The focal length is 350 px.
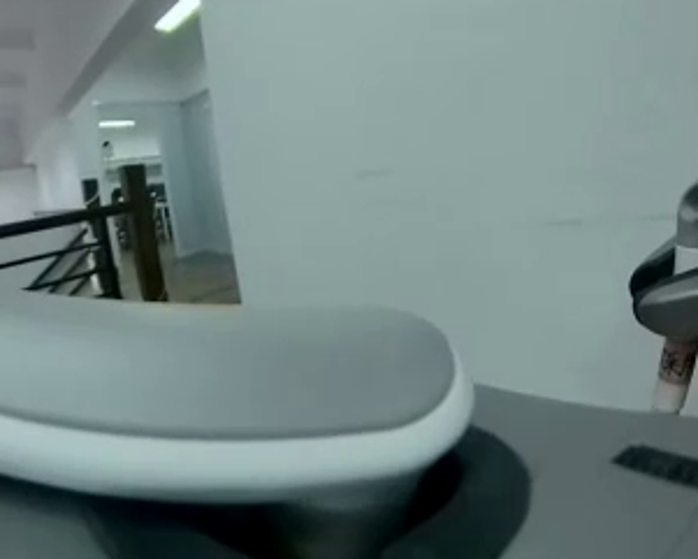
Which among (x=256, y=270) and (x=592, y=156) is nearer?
(x=592, y=156)

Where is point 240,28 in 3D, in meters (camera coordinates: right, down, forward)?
(-0.371, -0.875, 0.979)

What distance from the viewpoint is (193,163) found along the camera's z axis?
444.6cm

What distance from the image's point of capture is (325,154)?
38.72 inches

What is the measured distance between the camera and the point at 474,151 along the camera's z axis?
0.75 metres

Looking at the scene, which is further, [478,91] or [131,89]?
[131,89]

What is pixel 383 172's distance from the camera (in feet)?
2.96

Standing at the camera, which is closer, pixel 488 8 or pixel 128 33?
pixel 488 8

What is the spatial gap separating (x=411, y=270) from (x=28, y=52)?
224.52 inches

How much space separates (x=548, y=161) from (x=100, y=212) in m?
2.31

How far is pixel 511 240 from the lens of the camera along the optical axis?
0.79 meters

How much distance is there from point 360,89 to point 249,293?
0.92m

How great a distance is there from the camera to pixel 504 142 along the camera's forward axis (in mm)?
709

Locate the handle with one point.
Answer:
(105, 367)

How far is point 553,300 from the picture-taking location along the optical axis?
0.78 m

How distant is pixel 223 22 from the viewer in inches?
39.67

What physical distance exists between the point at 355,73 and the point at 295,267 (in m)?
0.67

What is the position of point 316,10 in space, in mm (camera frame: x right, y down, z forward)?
(-72, -763, 805)
